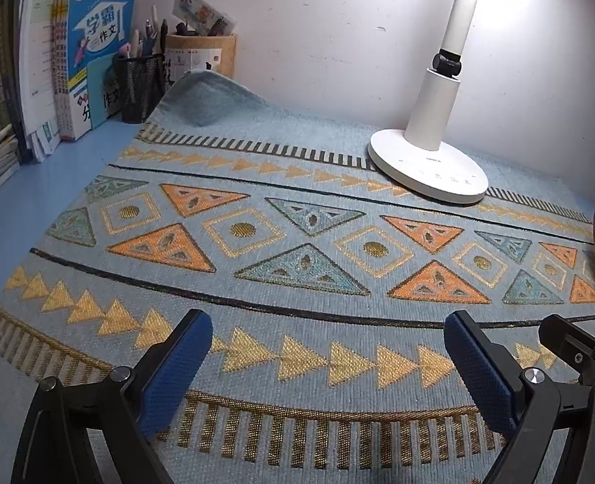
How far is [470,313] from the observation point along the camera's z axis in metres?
0.175

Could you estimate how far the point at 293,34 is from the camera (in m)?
0.319

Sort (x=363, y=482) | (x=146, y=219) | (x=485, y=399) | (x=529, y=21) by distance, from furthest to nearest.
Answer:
(x=529, y=21)
(x=146, y=219)
(x=363, y=482)
(x=485, y=399)

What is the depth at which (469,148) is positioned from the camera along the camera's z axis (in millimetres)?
388

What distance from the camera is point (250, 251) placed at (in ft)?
0.650

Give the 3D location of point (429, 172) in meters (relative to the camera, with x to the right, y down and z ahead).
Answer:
(0.140, -0.073, 0.286)

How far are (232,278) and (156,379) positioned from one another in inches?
4.30

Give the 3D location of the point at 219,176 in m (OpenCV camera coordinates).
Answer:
(-0.072, -0.060, 0.262)

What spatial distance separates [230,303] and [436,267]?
0.489 ft

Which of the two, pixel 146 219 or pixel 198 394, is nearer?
pixel 198 394

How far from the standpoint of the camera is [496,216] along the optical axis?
272 mm

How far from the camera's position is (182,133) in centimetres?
32.2

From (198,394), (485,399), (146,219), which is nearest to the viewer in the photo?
(485,399)

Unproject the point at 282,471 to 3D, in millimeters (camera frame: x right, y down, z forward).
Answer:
(-9, 101, 102)

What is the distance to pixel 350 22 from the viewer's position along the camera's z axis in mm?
301

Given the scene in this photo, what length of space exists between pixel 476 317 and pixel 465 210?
0.457 feet

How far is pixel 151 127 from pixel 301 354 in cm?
30.5

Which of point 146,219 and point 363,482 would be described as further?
point 146,219

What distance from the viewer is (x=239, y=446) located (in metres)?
0.108

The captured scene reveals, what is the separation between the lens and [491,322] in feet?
0.554

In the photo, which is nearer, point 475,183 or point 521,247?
point 521,247

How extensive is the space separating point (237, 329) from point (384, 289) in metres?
0.096

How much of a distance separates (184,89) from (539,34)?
0.505 m
